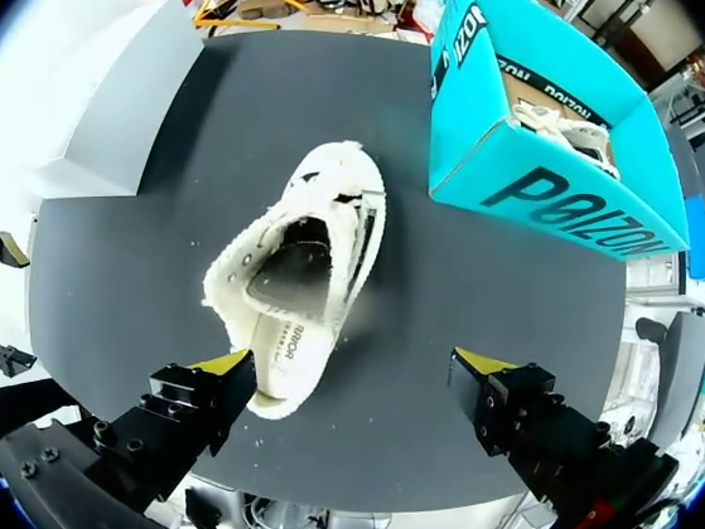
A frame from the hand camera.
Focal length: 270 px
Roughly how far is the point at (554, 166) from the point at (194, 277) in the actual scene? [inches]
Between the point at (554, 166) and the point at (194, 277), the distance is 13.8 in.
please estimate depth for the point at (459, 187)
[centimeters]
The camera sees the point at (459, 187) at a depth of 22.8 cm.
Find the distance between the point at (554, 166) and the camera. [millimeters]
The point at (554, 166) sits 143 mm from the camera.
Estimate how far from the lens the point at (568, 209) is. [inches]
The point at (568, 209) has a depth from the camera of 7.7 in.
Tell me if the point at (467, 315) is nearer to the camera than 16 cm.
nope
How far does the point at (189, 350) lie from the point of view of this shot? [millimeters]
From the viewpoint of this photo, the point at (189, 350) is 250 mm away.
